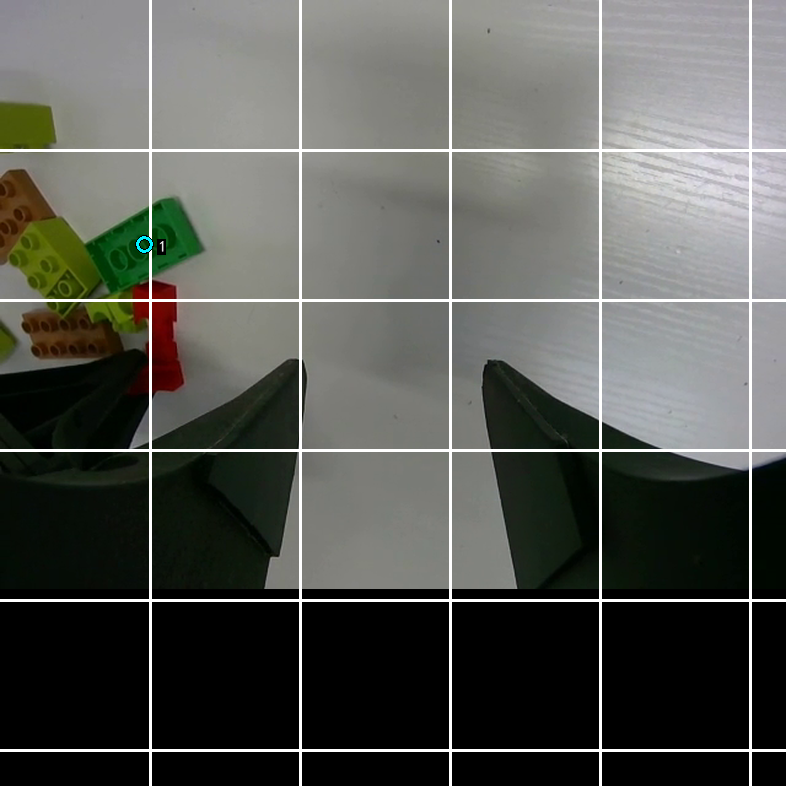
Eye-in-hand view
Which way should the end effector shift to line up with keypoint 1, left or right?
left
